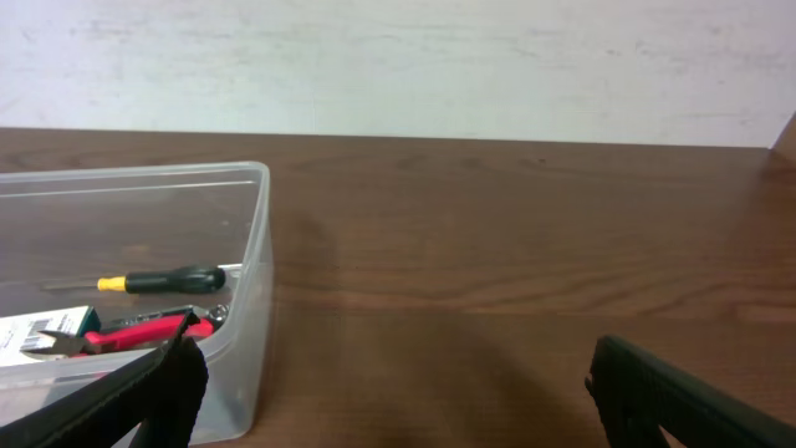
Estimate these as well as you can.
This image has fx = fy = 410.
am i left of the container at (97, 223)
Reply YES or NO. NO
Camera distance of the container at (97, 223)? 321 millimetres
how much further does the gripper need to advance to be level with the pliers at (95, 342) 121 millimetres
